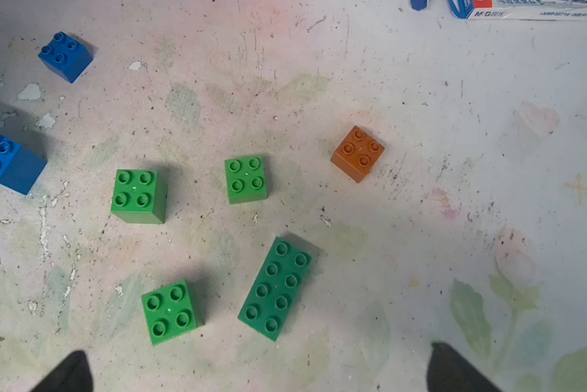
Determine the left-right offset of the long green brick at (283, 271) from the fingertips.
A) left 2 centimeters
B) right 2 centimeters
B) right 2 centimeters

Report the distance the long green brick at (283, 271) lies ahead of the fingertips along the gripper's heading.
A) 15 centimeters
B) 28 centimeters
A) 15 centimeters

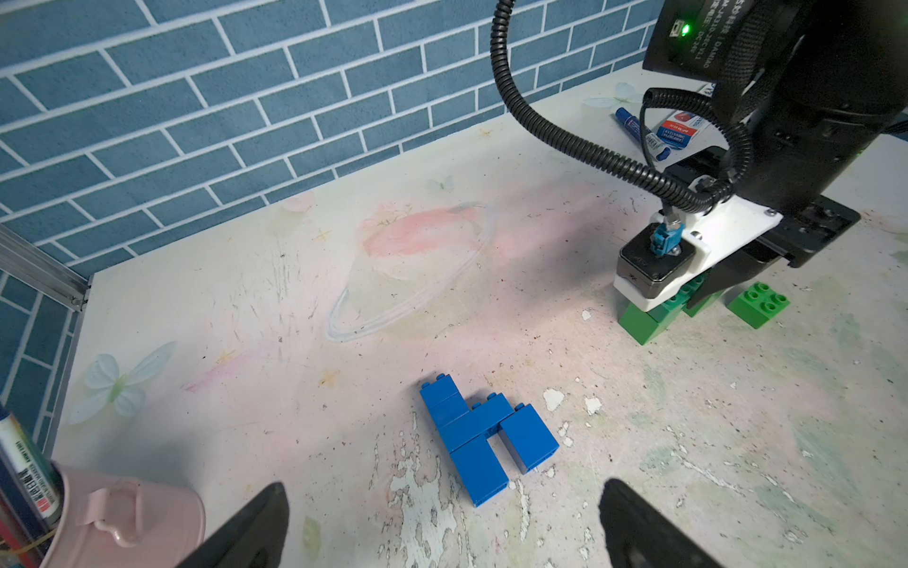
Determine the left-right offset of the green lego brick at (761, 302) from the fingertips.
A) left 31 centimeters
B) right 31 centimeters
B) right 31 centimeters

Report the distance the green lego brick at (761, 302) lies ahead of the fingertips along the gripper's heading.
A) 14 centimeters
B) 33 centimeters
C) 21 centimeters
C) 21 centimeters

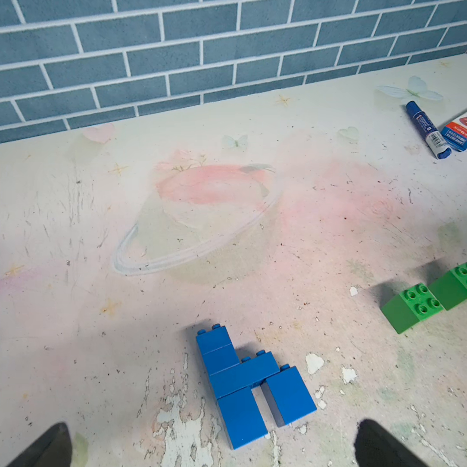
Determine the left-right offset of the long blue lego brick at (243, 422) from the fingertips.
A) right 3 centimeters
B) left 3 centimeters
A) right 3 centimeters

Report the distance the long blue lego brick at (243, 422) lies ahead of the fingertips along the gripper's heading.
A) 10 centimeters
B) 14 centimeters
A) 10 centimeters

